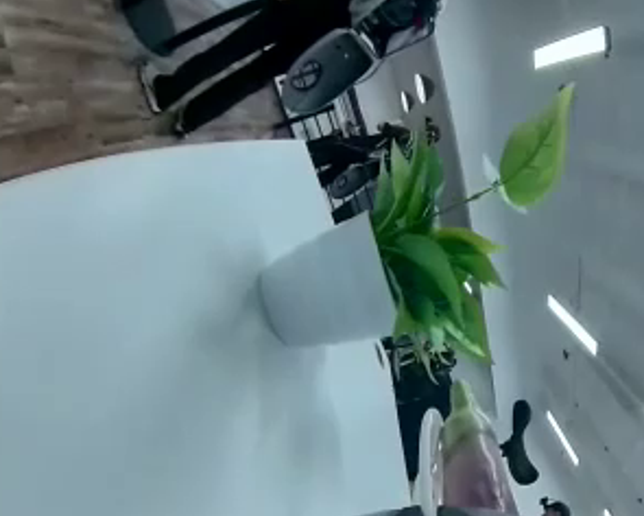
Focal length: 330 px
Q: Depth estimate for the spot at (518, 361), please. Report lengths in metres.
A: 4.67
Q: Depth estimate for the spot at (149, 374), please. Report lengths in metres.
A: 0.14
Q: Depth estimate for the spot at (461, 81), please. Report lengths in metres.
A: 4.08
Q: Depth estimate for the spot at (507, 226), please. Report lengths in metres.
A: 4.48
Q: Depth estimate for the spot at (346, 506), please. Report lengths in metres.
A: 0.25
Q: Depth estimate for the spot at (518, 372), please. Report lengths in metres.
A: 4.68
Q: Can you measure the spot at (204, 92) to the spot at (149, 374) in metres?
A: 2.03
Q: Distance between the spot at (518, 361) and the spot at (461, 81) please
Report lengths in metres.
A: 4.41
